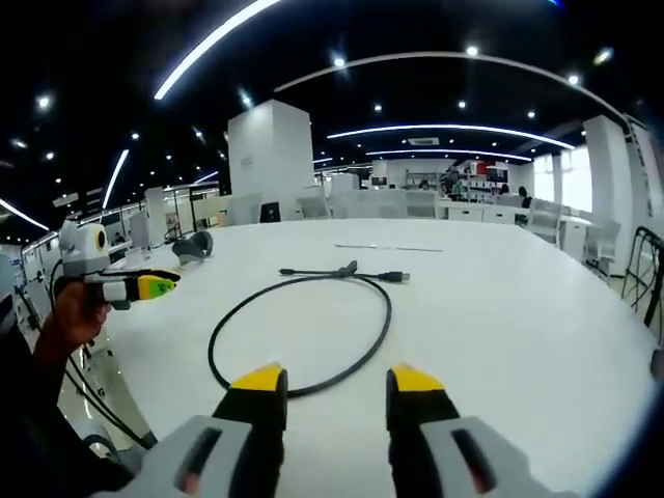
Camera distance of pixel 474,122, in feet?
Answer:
11.3
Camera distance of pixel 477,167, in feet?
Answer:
16.5
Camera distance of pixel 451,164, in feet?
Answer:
17.2
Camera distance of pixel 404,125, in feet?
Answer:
13.5
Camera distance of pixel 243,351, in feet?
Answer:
0.7
